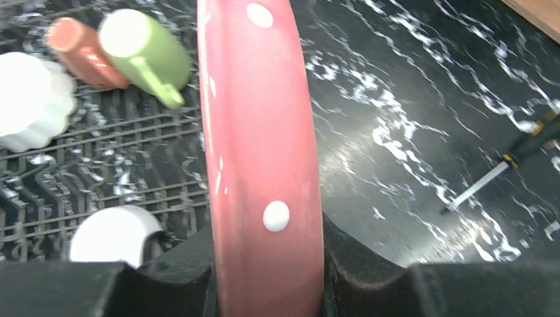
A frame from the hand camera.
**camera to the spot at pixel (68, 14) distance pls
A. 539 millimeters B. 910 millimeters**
A

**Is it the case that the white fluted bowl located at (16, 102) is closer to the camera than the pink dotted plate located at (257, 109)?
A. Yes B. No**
B

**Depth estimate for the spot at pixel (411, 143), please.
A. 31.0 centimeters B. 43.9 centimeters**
B

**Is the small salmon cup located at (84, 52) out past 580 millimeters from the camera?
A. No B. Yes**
A

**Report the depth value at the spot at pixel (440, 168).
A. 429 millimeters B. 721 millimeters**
A

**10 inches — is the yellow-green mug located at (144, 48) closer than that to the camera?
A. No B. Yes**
A

